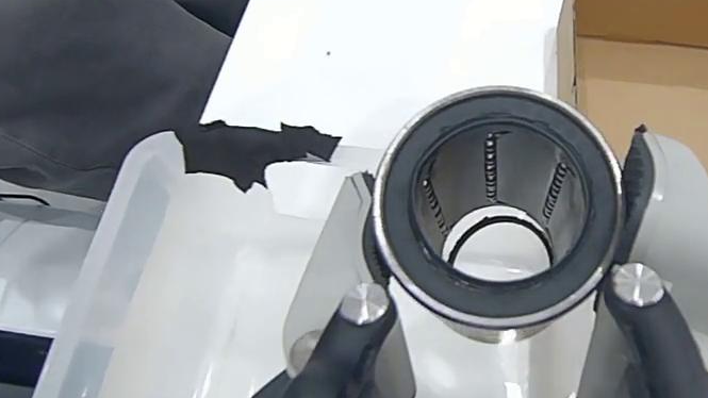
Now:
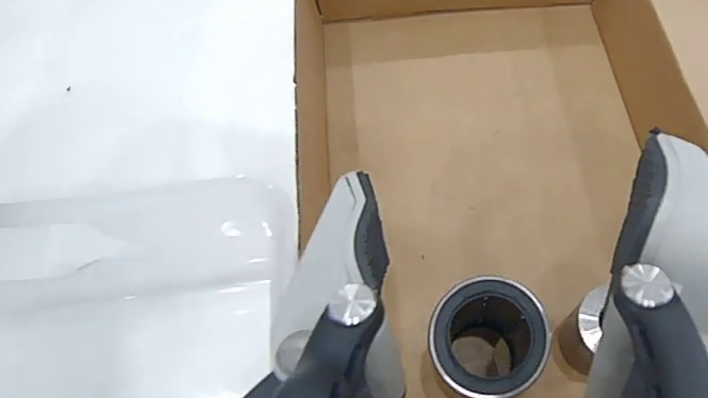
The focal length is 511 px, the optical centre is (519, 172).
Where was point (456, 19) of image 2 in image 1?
[681, 54]
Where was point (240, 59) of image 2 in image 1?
[483, 53]
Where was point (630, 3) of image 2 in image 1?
out of view
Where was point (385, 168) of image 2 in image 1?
hidden
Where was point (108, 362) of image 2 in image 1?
hidden
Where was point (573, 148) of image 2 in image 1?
out of view
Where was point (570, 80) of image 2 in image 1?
out of view
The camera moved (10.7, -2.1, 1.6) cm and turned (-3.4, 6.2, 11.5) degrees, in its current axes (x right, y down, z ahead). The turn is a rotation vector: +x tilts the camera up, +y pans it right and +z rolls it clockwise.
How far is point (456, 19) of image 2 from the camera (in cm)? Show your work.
Match in image 1: (681, 54)
Lens distortion: small
Corrected for the turn = (681, 54) rotated by (3.4, -6.2, -11.5) degrees = (595, 1)
Disparity in x = 595 - 456 = 139 px
Pixels from centre = 595 - 519 = 76 px
Depth = (focal length · move right - pixels from centre · move ahead) / disparity = (511 · 10.7 - 76 · 1.6) / 139 = (5467.7 - 121.6) / 139 = 5346.1 / 139 = 38.5 cm
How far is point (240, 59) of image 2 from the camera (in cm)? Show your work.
Match in image 1: (483, 53)
Lens distortion: small
Corrected for the turn = (483, 53) rotated by (3.4, -6.2, -11.5) degrees = (399, 34)
Disparity in x = 399 - 240 = 159 px
Pixels from centre = 399 - 519 = -120 px
Depth = (focal length · move right - pixels from centre · move ahead) / disparity = (511 · 10.7 - (-120) · 1.6) / 159 = (5467.7 - (-192)) / 159 = 5659.7 / 159 = 35.6 cm
